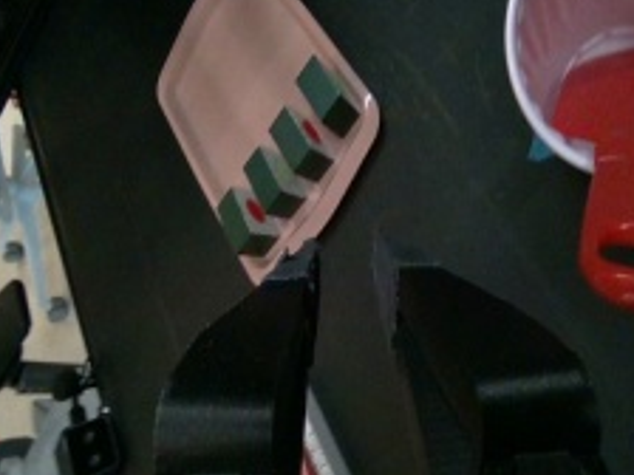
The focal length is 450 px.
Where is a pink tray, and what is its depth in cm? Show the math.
Position in the image: (239, 57)
Edge pixels: (186, 156), (331, 47)
Apparent span = sqrt((331 - 186)^2 + (156 - 47)^2) = 181 px
Physical span ≈ 16.4 cm
Depth = focal length * physical span / apparent span = 450 * 16.4 / 181 = 40.8 cm
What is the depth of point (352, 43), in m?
0.359
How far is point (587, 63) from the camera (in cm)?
26.0
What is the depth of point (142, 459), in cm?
42.9
